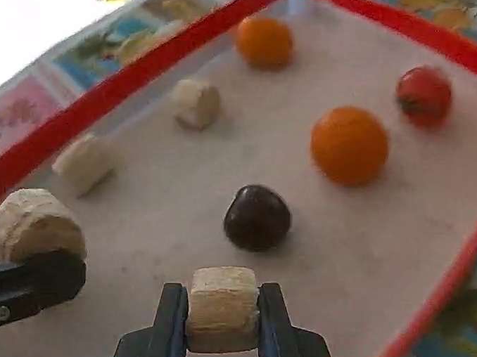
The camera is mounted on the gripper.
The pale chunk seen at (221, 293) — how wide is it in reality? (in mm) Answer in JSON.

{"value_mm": 17}

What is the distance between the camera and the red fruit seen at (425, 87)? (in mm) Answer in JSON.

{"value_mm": 190}

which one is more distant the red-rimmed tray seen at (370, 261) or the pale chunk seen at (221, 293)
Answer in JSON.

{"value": "red-rimmed tray"}

